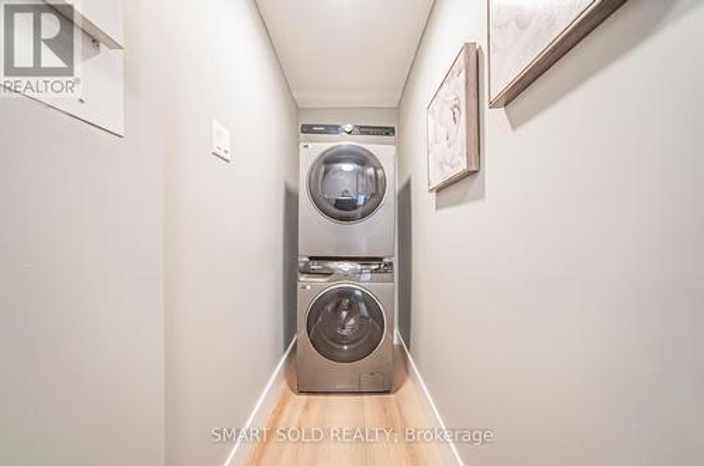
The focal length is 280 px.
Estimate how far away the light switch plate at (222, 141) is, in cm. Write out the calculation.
Edge pixels: (221, 123), (221, 159)
Real size ≈ 14.6 cm
Size in pixels = 159 − 123 = 36 px
Distance from the camera = focal length × real size ÷ size in pixels = 280 × 14.6 ÷ 36 = 113.6 cm
